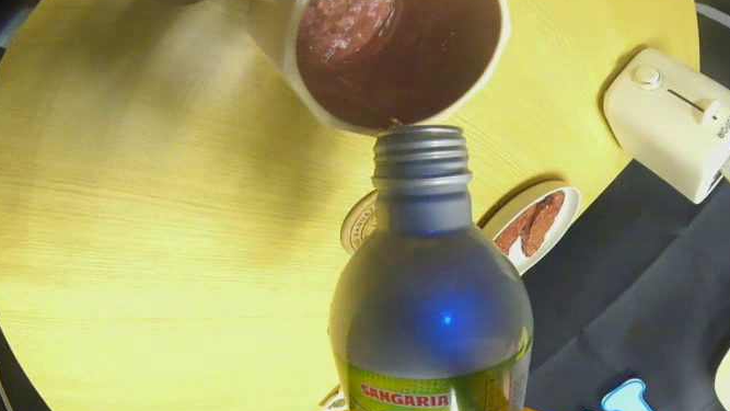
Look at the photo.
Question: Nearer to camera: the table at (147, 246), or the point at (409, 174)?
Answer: The point at (409, 174).

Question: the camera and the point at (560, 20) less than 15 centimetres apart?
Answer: No.

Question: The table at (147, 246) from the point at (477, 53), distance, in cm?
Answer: 27.1 centimetres.

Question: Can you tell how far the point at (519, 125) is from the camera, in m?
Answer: 0.347 metres.

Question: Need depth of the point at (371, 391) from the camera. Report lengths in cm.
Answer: 8.5 centimetres.

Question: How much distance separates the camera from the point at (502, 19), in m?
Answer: 0.130 metres.

